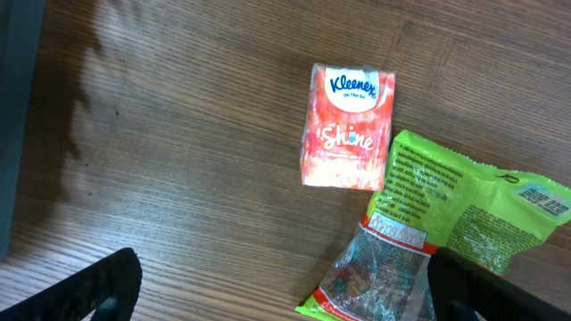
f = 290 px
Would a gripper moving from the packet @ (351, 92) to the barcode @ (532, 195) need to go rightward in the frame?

yes

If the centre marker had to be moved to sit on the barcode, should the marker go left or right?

right

